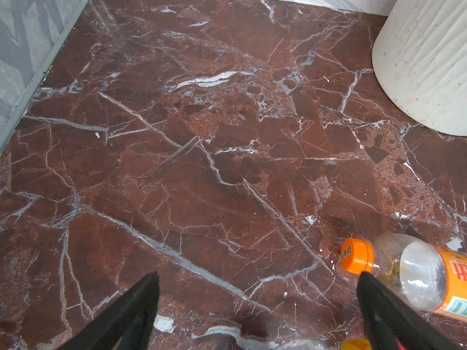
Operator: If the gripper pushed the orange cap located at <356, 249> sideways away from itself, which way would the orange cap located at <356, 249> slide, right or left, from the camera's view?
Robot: Right
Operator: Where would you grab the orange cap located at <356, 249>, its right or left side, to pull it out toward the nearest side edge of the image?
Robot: Right
